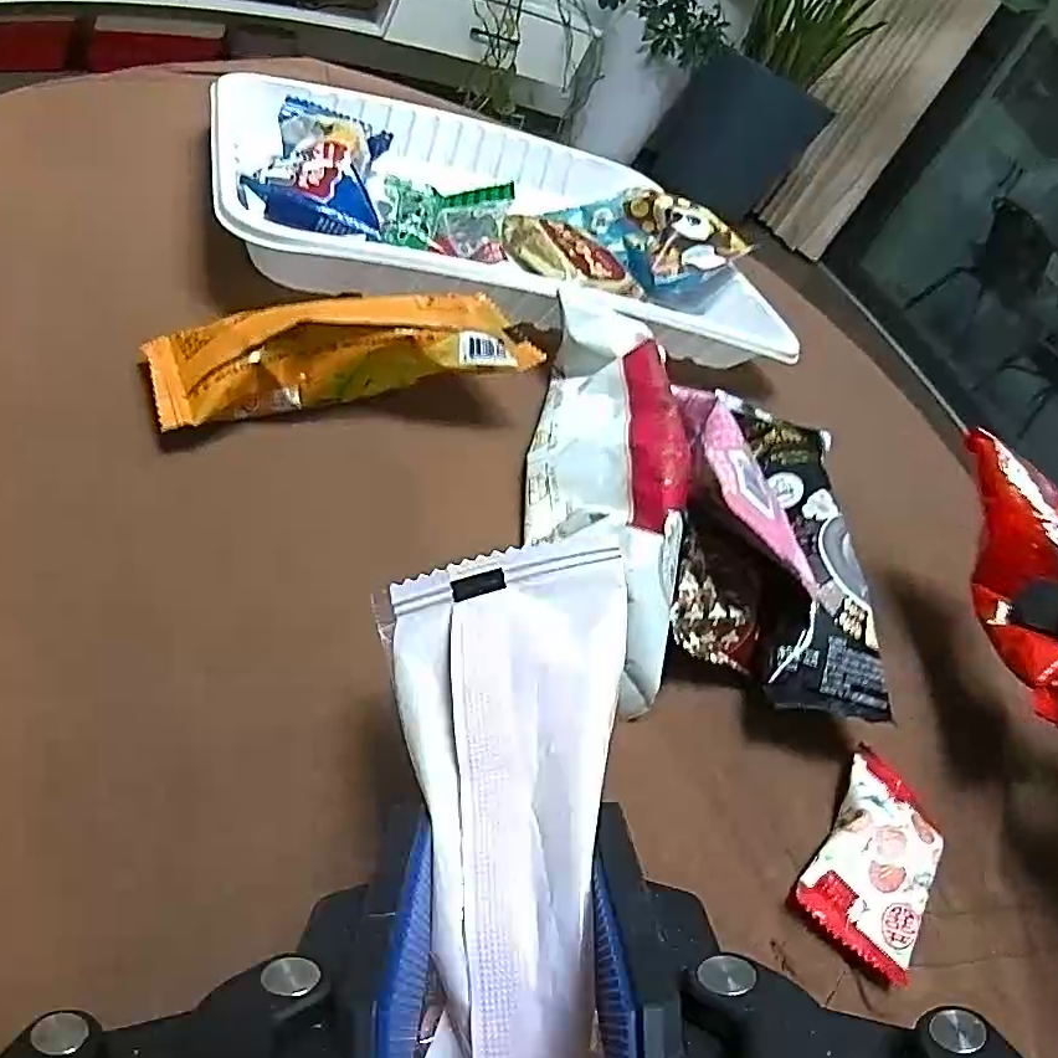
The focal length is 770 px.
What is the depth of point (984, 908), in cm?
21.6
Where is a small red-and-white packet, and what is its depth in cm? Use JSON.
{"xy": [863, 889], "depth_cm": 17.9}
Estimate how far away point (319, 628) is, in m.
0.177
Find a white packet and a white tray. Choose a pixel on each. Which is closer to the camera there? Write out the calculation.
White packet: at (607, 452), depth ≈ 22.2 cm
White tray: at (442, 149), depth ≈ 35.8 cm
Depths: 22.2 < 35.8
Closer: white packet
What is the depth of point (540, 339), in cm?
29.5
